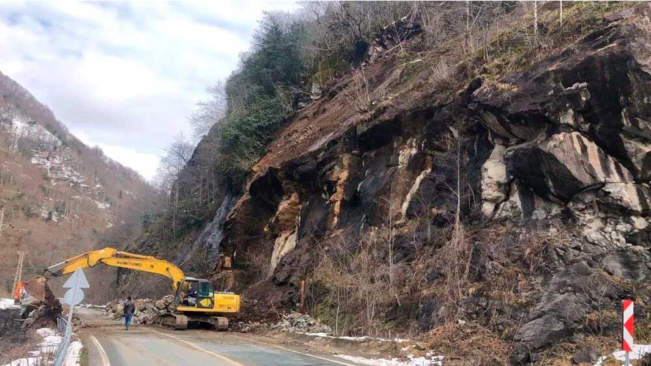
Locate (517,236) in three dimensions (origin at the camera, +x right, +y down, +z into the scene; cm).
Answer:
(525, 146, 1340)

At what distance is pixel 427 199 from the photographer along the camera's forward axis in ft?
56.7

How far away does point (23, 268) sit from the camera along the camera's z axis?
70375mm

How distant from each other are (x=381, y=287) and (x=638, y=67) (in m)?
9.33

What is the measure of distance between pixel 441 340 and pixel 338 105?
18265mm

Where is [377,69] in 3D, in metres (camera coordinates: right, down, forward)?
(2.94, -6.47, 27.91)

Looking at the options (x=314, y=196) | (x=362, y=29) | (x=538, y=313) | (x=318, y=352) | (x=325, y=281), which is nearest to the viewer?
(x=538, y=313)

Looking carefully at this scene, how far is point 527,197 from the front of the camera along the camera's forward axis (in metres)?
14.0

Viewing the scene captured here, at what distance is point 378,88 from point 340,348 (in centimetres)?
1407

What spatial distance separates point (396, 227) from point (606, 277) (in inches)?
302

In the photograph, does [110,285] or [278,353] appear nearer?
[278,353]

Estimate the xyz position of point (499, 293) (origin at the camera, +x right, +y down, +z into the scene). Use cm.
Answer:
(436, 277, 1230)

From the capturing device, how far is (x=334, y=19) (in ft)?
113

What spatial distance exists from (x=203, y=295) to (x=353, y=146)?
9.28 metres

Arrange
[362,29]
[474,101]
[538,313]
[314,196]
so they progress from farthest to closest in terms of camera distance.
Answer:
[362,29] → [314,196] → [474,101] → [538,313]

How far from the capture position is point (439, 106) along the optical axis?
1805 cm

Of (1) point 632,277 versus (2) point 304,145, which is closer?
(1) point 632,277

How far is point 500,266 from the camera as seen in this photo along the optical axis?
42.3 feet

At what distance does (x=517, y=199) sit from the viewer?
14.2m

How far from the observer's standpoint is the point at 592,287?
11.1m

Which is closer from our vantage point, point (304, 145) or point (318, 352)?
point (318, 352)

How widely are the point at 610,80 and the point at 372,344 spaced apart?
9.42 metres

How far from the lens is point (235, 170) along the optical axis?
31.9m
